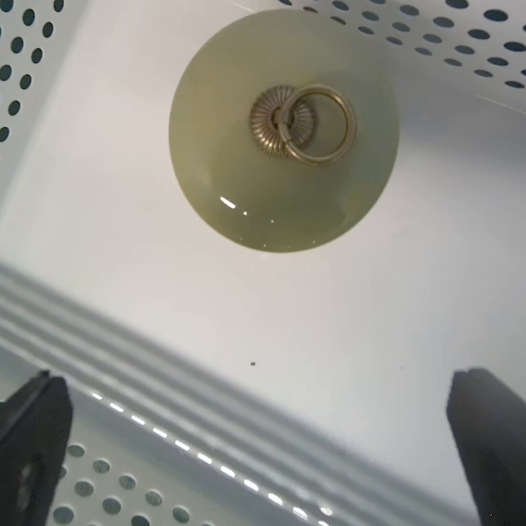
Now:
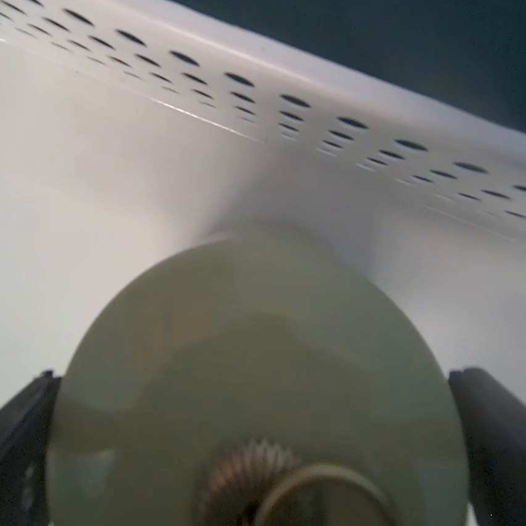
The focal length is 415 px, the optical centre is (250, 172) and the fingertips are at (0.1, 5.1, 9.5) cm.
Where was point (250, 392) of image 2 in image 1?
[275, 68]
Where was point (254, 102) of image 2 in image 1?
out of view
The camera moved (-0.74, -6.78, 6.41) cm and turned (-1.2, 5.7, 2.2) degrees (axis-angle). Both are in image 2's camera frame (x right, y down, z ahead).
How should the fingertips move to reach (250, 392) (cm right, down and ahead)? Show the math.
Match in image 1: (275, 68)
Lens distortion: small, but non-square pixels can throw off triangulation
Depth ≈ 6.8 cm
Right of the camera ≈ 0.0 cm
Down from the camera ≈ 3.4 cm
Offset = (right, down, depth) − fingertips = (0.0, 3.4, 6.8) − (0.1, 5.1, 9.5) = (-0.1, -1.7, -2.7) cm
Is that point where the fingertips would close? no
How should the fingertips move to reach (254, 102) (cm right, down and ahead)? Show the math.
Match in image 1: out of view, so can't triangulate
Depth ≈ 11.5 cm
Right of the camera = (x − centre x) × depth ÷ focal length = (254 − 250) × 11.5 ÷ 415 = 0.1 cm
Down from the camera = (y − centre y) × depth ÷ focal length = (102 − 172) × 11.5 ÷ 415 = -1.9 cm
Offset = (right, down, depth) − fingertips = (0.1, -1.9, 11.5) − (0.1, 5.1, 9.5) = (0.0, -7.0, 2.0) cm
Is that point where the fingertips would close? no
